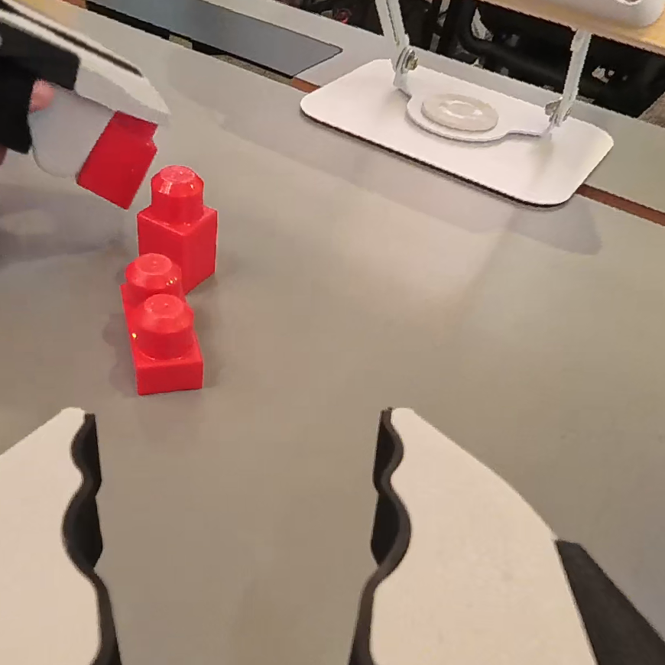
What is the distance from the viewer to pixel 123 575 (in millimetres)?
211

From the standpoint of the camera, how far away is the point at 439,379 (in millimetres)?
331

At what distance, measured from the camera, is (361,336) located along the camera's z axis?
34.7cm

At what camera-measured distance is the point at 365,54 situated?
0.674 metres

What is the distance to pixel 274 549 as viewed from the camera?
233mm

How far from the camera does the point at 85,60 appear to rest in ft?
0.997

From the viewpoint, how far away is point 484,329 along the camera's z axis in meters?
0.370

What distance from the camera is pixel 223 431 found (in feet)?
0.907
